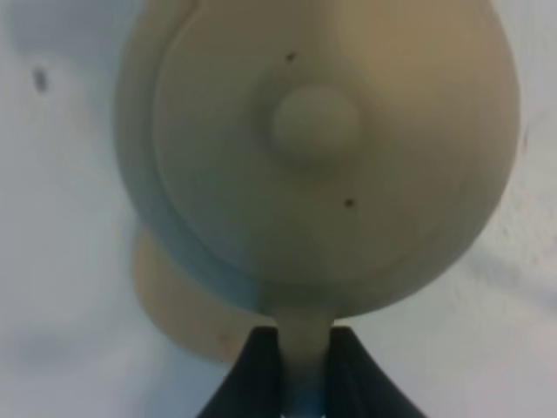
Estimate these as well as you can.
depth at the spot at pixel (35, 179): 30cm
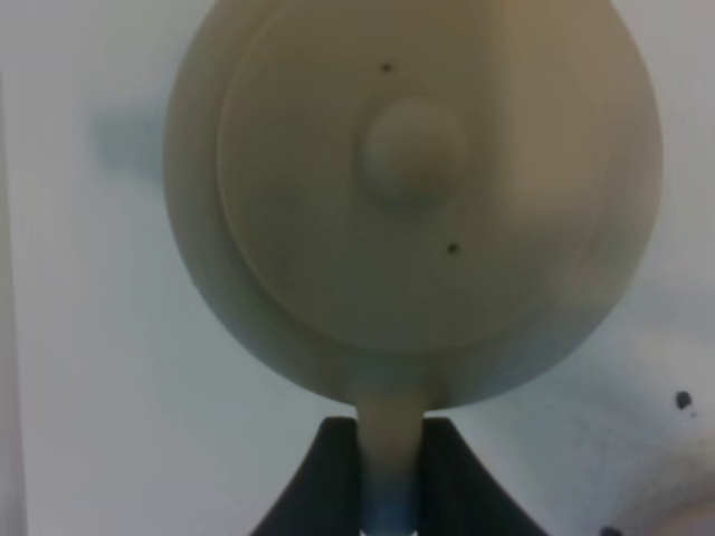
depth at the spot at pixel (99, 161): 24cm
